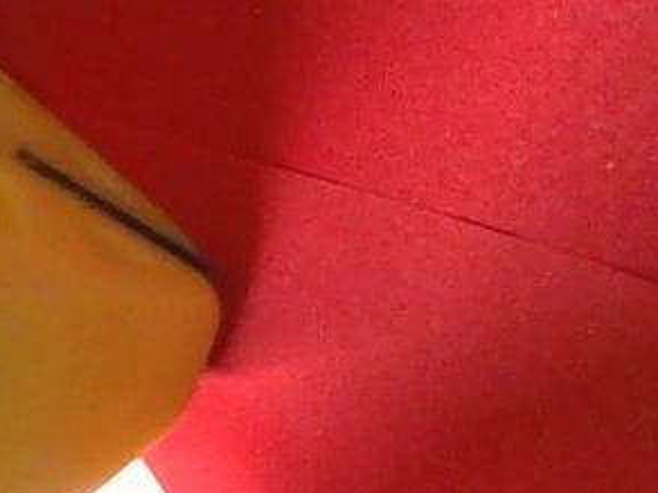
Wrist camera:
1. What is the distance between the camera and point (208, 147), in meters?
0.079 meters
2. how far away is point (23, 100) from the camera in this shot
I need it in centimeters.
8.2 centimeters
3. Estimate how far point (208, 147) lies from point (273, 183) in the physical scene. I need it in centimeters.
0.7 centimeters
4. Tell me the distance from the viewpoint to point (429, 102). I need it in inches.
2.7 inches
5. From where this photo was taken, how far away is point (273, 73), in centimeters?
7.4 centimeters
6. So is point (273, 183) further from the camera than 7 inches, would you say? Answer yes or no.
no
